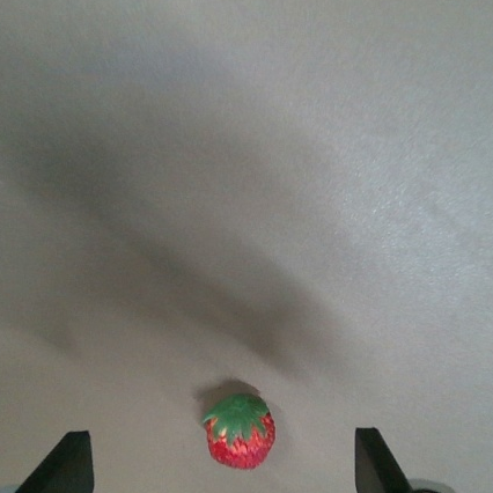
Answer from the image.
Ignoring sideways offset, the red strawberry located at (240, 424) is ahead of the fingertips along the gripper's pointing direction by 36 millimeters.
